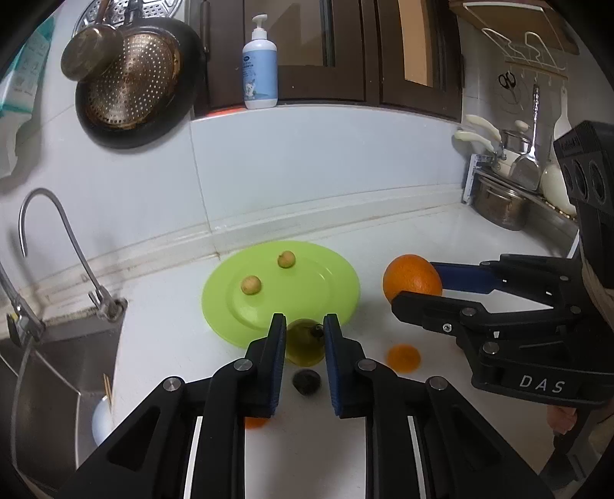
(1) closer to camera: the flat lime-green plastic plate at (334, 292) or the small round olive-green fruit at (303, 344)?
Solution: The small round olive-green fruit, by the look of it.
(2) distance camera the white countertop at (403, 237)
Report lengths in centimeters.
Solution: Its depth is about 44.7 centimeters.
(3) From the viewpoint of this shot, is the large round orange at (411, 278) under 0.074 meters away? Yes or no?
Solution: no
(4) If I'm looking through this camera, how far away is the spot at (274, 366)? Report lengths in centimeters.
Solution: It's 8.3 centimeters away.
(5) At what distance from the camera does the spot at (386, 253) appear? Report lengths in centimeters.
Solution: I'd say 40.4 centimeters.
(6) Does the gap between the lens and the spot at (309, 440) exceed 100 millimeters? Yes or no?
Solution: yes
